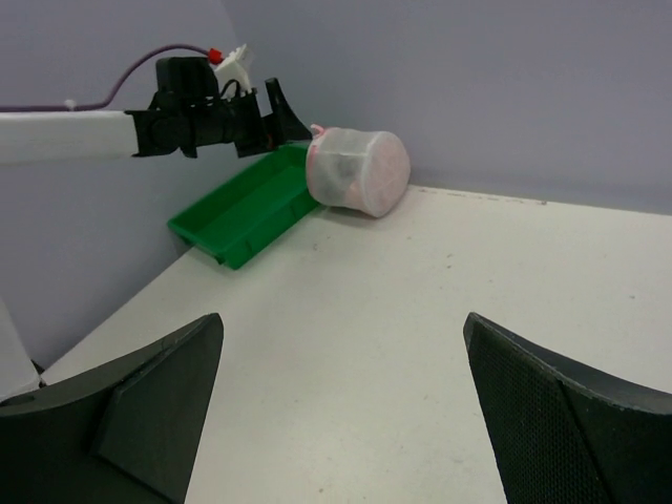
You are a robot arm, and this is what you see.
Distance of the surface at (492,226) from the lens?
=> 27.6 in from the camera.
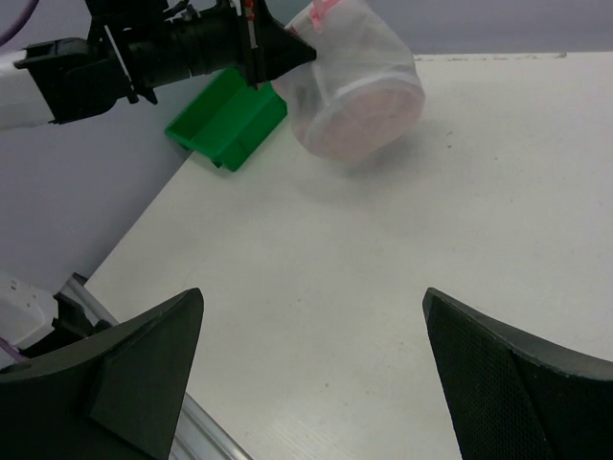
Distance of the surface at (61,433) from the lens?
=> 2.6 in from the camera.
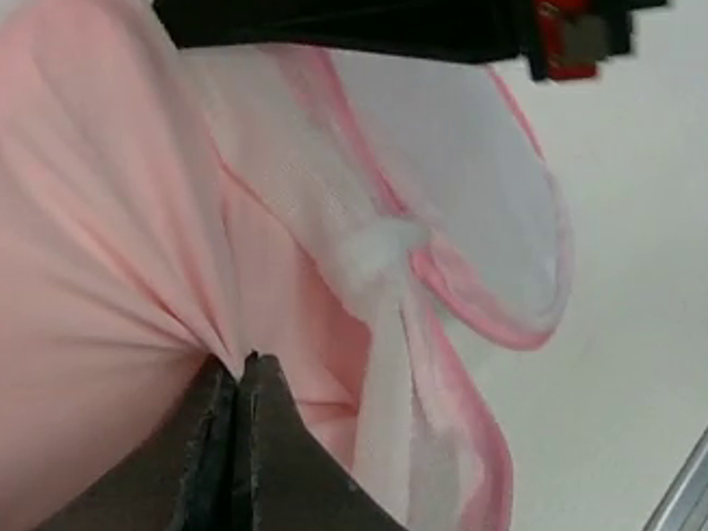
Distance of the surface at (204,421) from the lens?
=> 4.2 in from the camera.
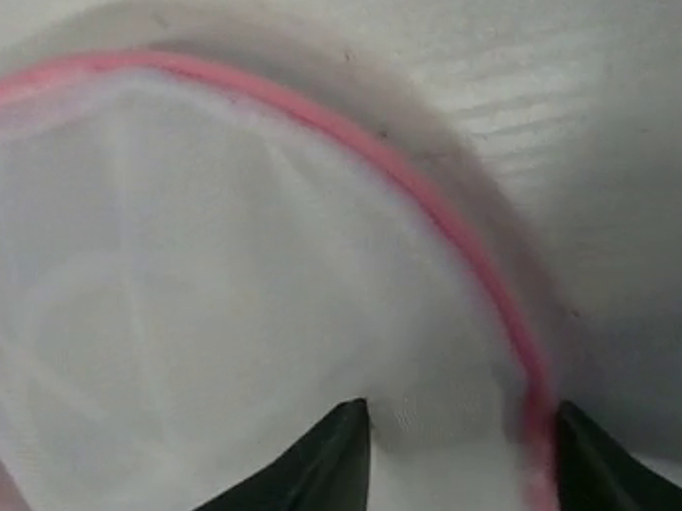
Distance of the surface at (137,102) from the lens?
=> 5.9 in from the camera.
